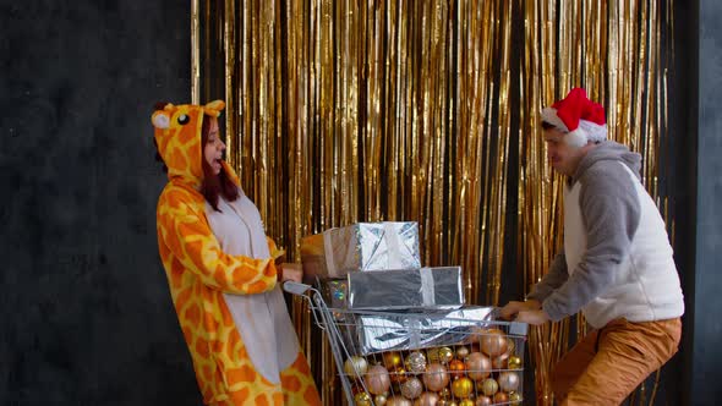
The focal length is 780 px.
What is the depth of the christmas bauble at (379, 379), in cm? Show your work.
Endpoints: (377, 364), (377, 395)
Physical size ≈ 7.5 cm
Size in pixels = 395 − 364 = 31 px
Depth = focal length × physical size ÷ size in pixels = 780 × 7.5 ÷ 31 = 188.7 cm
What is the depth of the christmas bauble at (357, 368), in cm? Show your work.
Endpoints: (343, 367), (367, 367)
Physical size ≈ 5.9 cm
Size in pixels = 367 − 343 = 24 px
Depth = focal length × physical size ÷ size in pixels = 780 × 5.9 ÷ 24 = 191.8 cm
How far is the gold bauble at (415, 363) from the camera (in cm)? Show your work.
Endpoints: (415, 351), (415, 373)
Physical size ≈ 5.6 cm
Size in pixels = 373 − 351 = 22 px
Depth = focal length × physical size ÷ size in pixels = 780 × 5.6 ÷ 22 = 198.5 cm
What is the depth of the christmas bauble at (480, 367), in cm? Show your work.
Endpoints: (478, 351), (478, 380)
Physical size ≈ 7.0 cm
Size in pixels = 380 − 351 = 29 px
Depth = focal length × physical size ÷ size in pixels = 780 × 7.0 ÷ 29 = 188.3 cm
